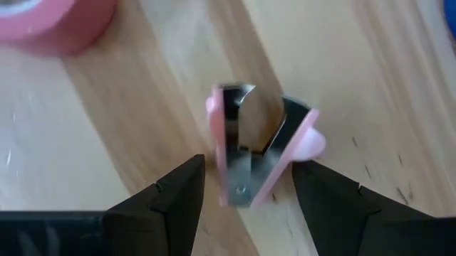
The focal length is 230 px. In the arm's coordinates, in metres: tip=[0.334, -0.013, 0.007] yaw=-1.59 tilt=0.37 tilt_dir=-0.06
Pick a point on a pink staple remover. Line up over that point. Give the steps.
Pink staple remover: at (251, 170)
Spot straight below the gripper: (251, 170)
Offset right in the image ≈ -0.001 m
Offset up in the image ≈ 0.001 m
Image right, in the arm's axes = (cos(yaw), sin(yaw)) = (cos(-1.59), sin(-1.59)) = (-0.019, -1.000)
Image up, in the arm's axes = (-sin(yaw), cos(yaw)) = (1.000, -0.019)
Move = offset right * image right + offset up * image up = -0.001 * (-0.019, -1.000) + 0.001 * (1.000, -0.019) = (0.001, 0.001) m
Target = tip + move = (0.334, -0.013) + (0.001, 0.001) = (0.335, -0.012) m
Distance to move = sqrt(0.001^2 + 0.001^2) = 0.001 m
Lined up to begin with (within 0.02 m)? 0.001 < 0.02, so yes
